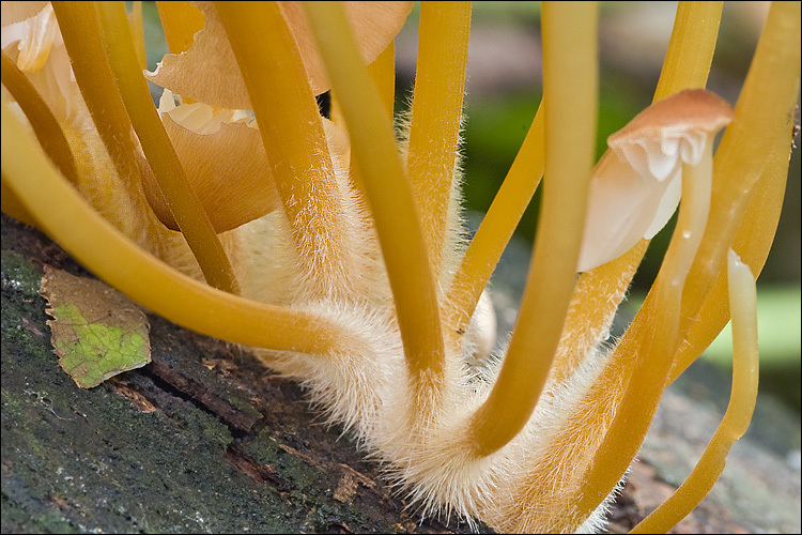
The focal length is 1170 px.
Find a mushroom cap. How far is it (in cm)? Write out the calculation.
Pixel: (648, 172)
Opposite edges: (577, 269), (706, 91)
Size in pixels = √((706 - 577)² + (269 - 91)²) = 220 px
True size ≈ 2.0 cm
Depth = focal length · true size / size in pixels = 1170 · 2.0 / 220 = 10.6 cm
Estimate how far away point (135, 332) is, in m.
0.121
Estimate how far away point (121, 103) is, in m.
0.116
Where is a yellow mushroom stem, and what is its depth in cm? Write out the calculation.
Pixel: (651, 341)
Opposite edges: (590, 511), (712, 133)
Size in pixels = √((712 - 590)² + (511 - 133)²) = 397 px
True size ≈ 3.8 cm
Depth = focal length · true size / size in pixels = 1170 · 3.8 / 397 = 11.2 cm
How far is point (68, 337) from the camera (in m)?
0.117
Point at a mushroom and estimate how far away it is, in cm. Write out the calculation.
Pixel: (222, 162)
Opposite edges: (137, 155), (344, 168)
Size in pixels = √((344 - 137)² + (168 - 155)²) = 207 px
True size ≈ 2.2 cm
Depth = focal length · true size / size in pixels = 1170 · 2.2 / 207 = 12.4 cm
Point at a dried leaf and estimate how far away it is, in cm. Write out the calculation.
Pixel: (93, 327)
Opposite edges: (45, 265), (129, 369)
Size in pixels = √((129 - 45)² + (369 - 265)²) = 134 px
True size ≈ 1.4 cm
Depth = focal length · true size / size in pixels = 1170 · 1.4 / 134 = 12.2 cm
